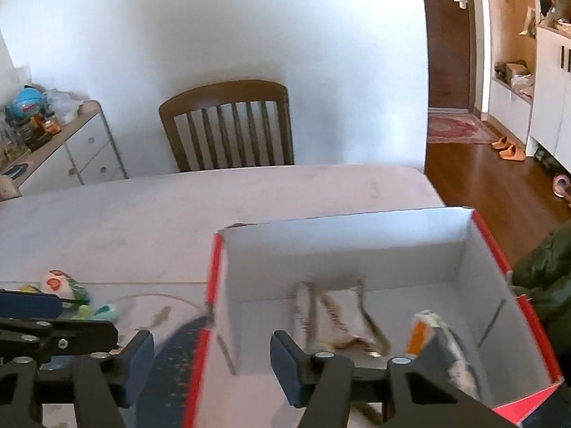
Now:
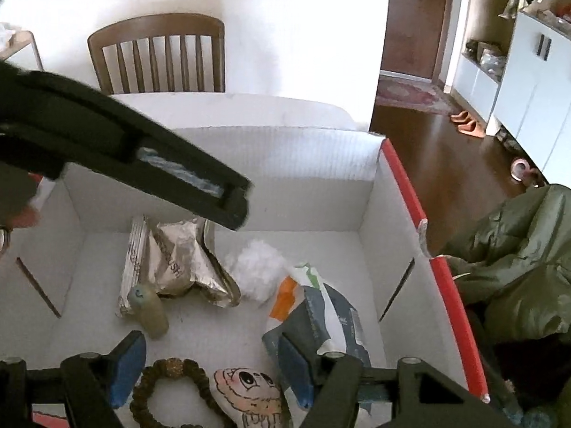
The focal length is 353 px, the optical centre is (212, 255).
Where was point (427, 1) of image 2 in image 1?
[450, 30]
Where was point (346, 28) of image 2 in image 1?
[394, 79]
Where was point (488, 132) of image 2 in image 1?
[528, 153]
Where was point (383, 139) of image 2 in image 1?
[472, 210]
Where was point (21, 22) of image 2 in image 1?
[87, 92]
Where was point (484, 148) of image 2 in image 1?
[526, 170]
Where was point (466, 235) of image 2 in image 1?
[523, 264]
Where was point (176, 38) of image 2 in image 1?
[242, 104]
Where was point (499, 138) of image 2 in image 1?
[538, 158]
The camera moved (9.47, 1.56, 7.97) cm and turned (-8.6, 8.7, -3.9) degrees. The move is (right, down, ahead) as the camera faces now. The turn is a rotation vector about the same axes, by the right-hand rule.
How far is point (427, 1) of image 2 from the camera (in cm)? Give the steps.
In image 1: (450, 30)
Lens distortion: too large to triangulate
Estimated depth ≈ 176.4 cm
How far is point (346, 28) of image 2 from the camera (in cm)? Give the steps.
In image 1: (394, 79)
Lens distortion: too large to triangulate
Estimated depth ≈ 93.9 cm
